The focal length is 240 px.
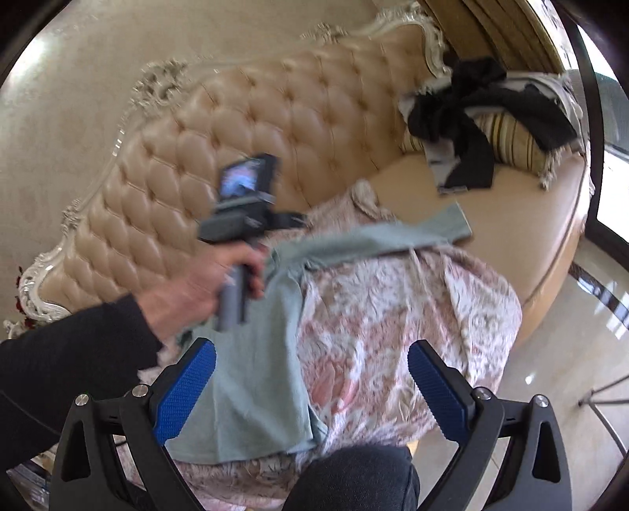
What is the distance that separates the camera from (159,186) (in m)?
0.647

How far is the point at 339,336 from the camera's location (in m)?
0.294

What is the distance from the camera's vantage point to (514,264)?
0.245 metres

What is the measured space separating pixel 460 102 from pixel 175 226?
0.900 m

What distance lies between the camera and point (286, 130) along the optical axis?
676 mm

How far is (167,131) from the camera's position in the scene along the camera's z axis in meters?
0.606

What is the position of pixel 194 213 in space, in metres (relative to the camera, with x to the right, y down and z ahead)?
(-0.377, -0.186, 0.707)

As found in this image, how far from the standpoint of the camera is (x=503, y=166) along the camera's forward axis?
0.370 metres

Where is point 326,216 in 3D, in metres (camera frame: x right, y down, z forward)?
(0.039, -0.139, 0.609)

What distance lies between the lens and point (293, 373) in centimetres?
25.9

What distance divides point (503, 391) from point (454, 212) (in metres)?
0.293

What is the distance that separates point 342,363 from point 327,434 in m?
0.086

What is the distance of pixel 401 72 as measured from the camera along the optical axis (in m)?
0.649

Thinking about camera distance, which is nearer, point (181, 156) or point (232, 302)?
point (232, 302)

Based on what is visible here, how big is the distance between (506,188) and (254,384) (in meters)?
0.542

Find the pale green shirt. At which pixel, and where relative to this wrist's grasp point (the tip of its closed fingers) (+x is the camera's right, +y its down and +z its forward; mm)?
[271, 346], offset (-54, 66, 187)

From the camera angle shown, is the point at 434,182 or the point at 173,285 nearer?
the point at 173,285

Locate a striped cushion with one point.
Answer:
[515,146]

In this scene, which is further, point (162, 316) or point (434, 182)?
point (434, 182)
